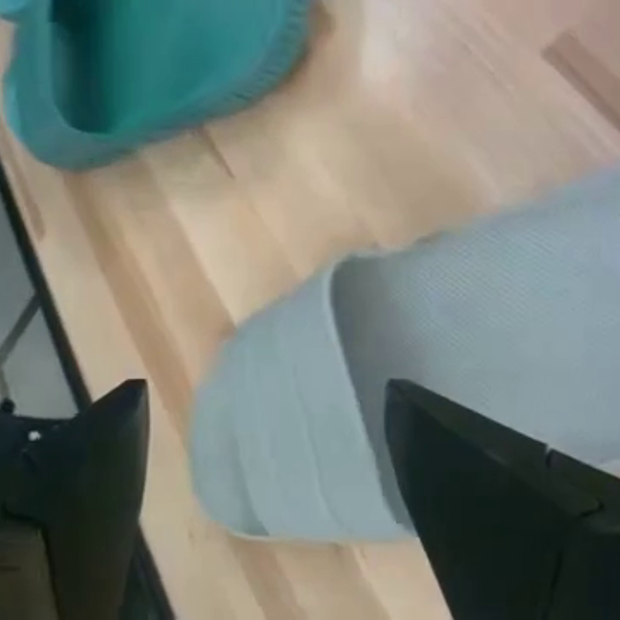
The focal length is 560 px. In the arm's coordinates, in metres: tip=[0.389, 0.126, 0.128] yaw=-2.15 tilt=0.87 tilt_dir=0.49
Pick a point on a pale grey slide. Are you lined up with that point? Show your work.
Pale grey slide: at (581, 316)
Going straight down, the gripper lands at: (500, 363)
Gap right in the image ≈ 0.024 m
Gap up in the image ≈ 0.016 m
Image right, in the arm's axes = (cos(yaw), sin(yaw)) = (cos(-2.15), sin(-2.15)) = (-0.547, -0.837)
Image up, in the arm's axes = (-sin(yaw), cos(yaw)) = (0.837, -0.547)
Move = gap right × image right + gap up × image up = 0.024 × (-0.547, -0.837) + 0.016 × (0.837, -0.547) = (0.000, -0.029) m
Target = tip + move = (0.389, 0.126) + (0.000, -0.029) = (0.389, 0.097) m
Length of the move = √(0.000² + (-0.029)²) = 0.029 m
Lined up (within 0.02 m)? 0.029 ≥ 0.02, so no
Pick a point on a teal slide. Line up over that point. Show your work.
Teal slide: at (130, 68)
Going straight down, the gripper lands at: (500, 363)
Gap right in the image ≈ -0.196 m
Gap up in the image ≈ 0.157 m
Image right, in the arm's axes = (cos(yaw), sin(yaw)) = (cos(-2.15), sin(-2.15)) = (-0.547, -0.837)
Image up, in the arm's axes = (-sin(yaw), cos(yaw)) = (0.837, -0.547)
Move = gap right × image right + gap up × image up = -0.196 × (-0.547, -0.837) + 0.157 × (0.837, -0.547) = (0.239, 0.078) m
Target = tip + move = (0.389, 0.126) + (0.239, 0.078) = (0.628, 0.204) m
Length of the move = √(0.239² + 0.078²) = 0.251 m
Lined up already (within 0.02 m)? 0.251 ≥ 0.02, so no
